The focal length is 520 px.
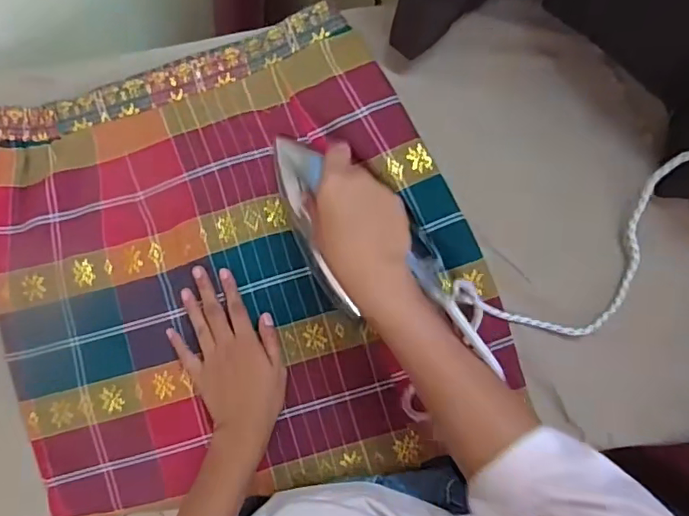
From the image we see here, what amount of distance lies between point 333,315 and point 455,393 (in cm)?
17.5

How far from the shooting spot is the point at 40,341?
49.9 centimetres

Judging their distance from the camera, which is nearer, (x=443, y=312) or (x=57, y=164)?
(x=443, y=312)

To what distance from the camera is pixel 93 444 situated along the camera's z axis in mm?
484

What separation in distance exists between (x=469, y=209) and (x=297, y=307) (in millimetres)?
237

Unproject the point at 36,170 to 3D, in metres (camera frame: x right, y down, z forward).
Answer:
(-0.318, -0.090, 0.521)

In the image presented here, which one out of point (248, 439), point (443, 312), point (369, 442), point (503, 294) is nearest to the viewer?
point (443, 312)

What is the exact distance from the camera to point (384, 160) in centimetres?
52.2

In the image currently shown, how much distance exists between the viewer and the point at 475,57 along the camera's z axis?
1.898ft

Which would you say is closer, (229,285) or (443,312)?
(443,312)

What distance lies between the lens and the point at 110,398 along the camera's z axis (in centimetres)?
49.4

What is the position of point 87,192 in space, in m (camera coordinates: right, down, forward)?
(-0.268, -0.067, 0.527)

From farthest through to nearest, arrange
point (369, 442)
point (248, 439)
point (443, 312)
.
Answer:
point (369, 442) > point (248, 439) > point (443, 312)

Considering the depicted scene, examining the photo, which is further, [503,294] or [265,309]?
[503,294]

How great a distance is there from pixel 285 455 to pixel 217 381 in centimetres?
9.7

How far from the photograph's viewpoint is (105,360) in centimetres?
50.0

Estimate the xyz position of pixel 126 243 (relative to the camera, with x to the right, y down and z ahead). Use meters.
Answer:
(-0.224, -0.014, 0.520)

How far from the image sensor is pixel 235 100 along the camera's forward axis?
0.537 m

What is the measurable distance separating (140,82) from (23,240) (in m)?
0.201

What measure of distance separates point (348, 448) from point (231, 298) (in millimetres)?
184

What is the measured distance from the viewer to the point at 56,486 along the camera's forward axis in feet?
1.548

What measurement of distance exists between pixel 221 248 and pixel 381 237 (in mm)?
190

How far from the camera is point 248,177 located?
1.755 feet
